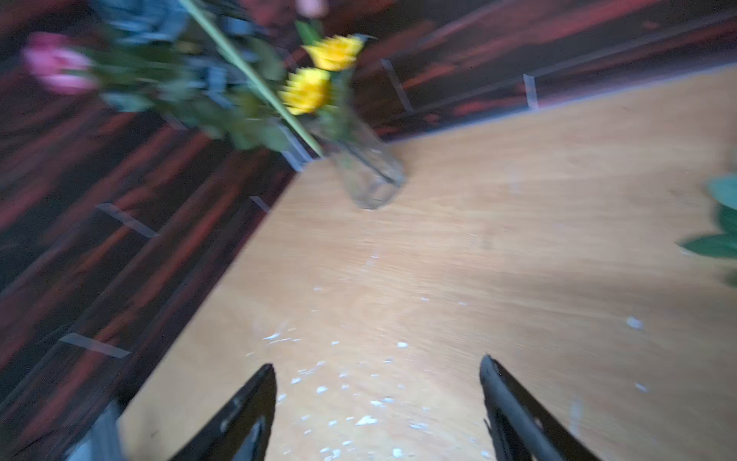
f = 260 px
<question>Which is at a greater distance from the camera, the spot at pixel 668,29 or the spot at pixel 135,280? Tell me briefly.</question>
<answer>Probably the spot at pixel 135,280.</answer>
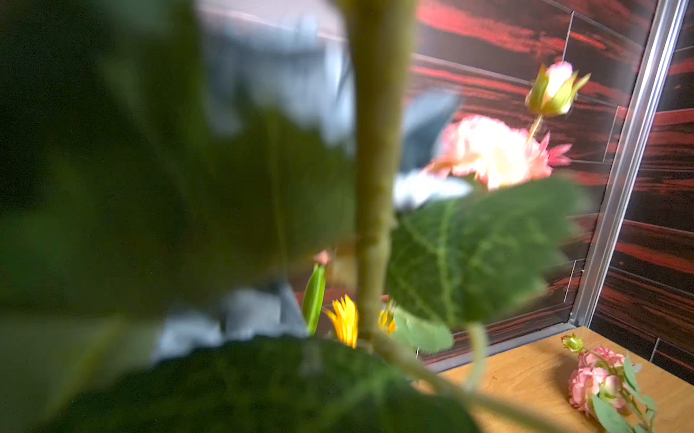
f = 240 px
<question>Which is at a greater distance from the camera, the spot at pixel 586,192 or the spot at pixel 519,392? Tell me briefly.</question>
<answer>Probably the spot at pixel 586,192.</answer>
